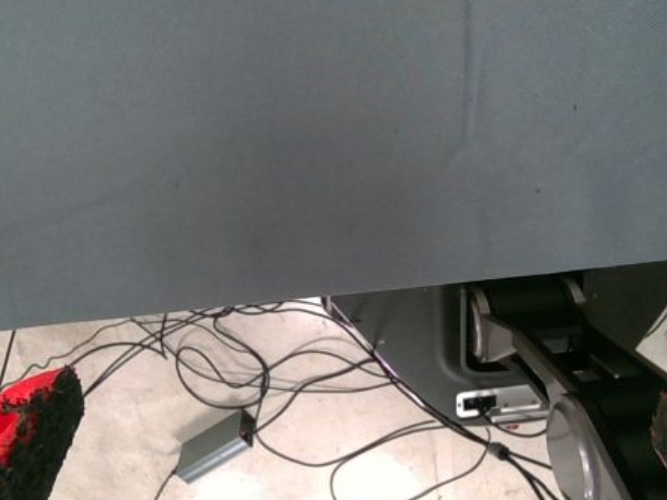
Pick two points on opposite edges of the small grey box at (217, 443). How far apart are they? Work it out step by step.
Physical span ≈ 21.5 cm
Endpoints: (178, 467), (254, 422)
Span in pixels = √((254 - 178)² + (467 - 422)²) = 88 px
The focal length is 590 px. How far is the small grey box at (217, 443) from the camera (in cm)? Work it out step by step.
Distance = focal length × physical span / span in pixels = 590 × 21.5 / 88 = 144.1 cm
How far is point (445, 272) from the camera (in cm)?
27.7
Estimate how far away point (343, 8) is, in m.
0.220
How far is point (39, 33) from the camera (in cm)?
22.0
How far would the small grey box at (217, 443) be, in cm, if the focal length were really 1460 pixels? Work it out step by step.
Distance = focal length × physical span / span in pixels = 1460 × 21.5 / 88 = 356.7 cm
